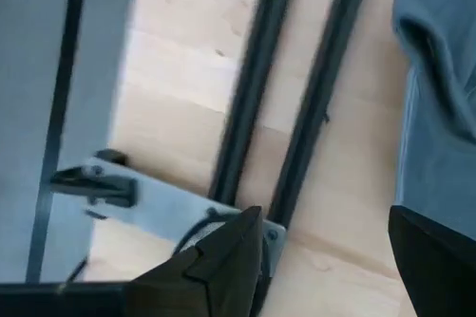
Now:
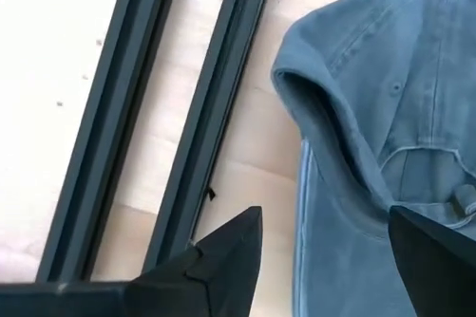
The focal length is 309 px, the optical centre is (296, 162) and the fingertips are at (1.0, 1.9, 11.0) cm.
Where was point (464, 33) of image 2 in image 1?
out of view
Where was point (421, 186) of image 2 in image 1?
out of view
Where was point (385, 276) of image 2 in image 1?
[465, 181]
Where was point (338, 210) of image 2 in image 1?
[432, 126]
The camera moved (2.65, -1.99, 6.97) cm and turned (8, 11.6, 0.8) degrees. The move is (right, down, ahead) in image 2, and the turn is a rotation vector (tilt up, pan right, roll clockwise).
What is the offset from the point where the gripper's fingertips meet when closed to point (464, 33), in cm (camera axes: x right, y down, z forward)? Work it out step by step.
Same point in image 1: out of view, so can't triangulate
Estimated depth ≈ 17.4 cm
Right of the camera ≈ 9.6 cm
Down from the camera ≈ -7.4 cm
From the fingertips = (right, down, depth) − fingertips = (9.6, -7.4, 17.4) − (1.0, 1.9, 11.0) = (8.6, -9.3, 6.4) cm
If I closed now, would that point be between the fingertips? no
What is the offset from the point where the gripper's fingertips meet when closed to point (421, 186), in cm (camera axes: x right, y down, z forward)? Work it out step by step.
Same point in image 1: out of view, so can't triangulate
Estimated depth ≈ 18.9 cm
Right of the camera = (x − centre x) × depth ÷ focal length = (421 − 296) × 18.9 ÷ 309 = 7.6 cm
Down from the camera = (y − centre y) × depth ÷ focal length = (186 − 162) × 18.9 ÷ 309 = 1.5 cm
From the fingertips = (right, down, depth) − fingertips = (7.6, 1.5, 18.9) − (1.0, 1.9, 11.0) = (6.6, -0.4, 7.9) cm
If I closed now, would that point be between the fingertips? no
